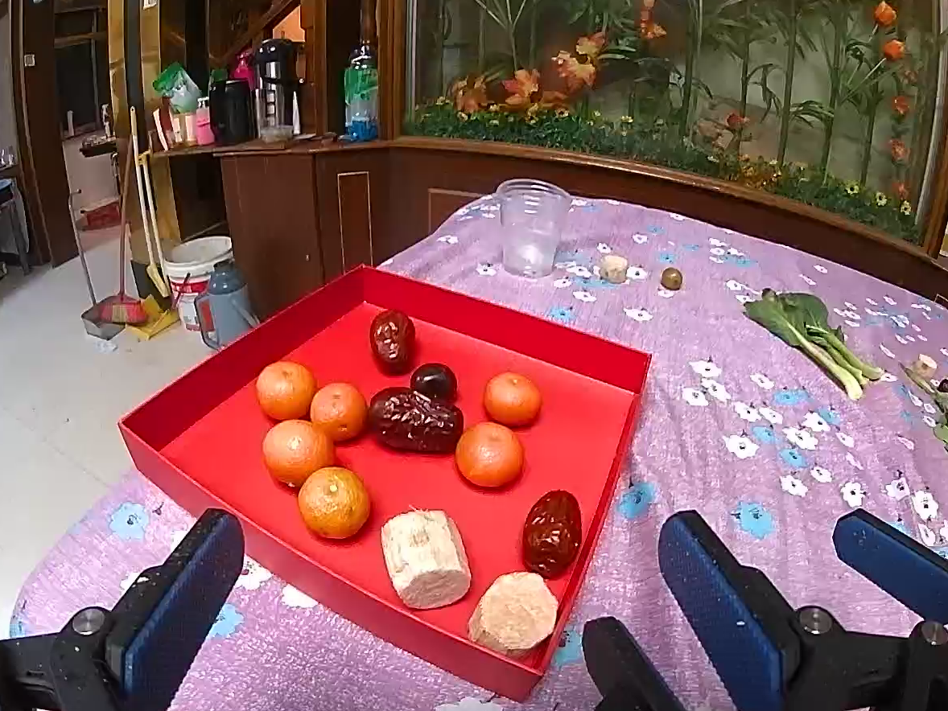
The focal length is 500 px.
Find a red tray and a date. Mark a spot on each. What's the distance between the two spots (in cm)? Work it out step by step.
Red tray: at (192, 437), depth ≈ 26.3 cm
Date: at (406, 420), depth ≈ 26.0 cm
Offset across the image ≈ 13.0 cm
Depth offset = 26.3 − 26.0 = 0.3 cm
Distance = √(offset across the image² + depth offset²) = √(13.0² + 0.3²) = 13.0 cm
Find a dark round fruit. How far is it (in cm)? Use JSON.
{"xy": [434, 380], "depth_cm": 30.0}
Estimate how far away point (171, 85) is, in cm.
144.4
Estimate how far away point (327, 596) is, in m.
0.185
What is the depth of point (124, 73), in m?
1.517
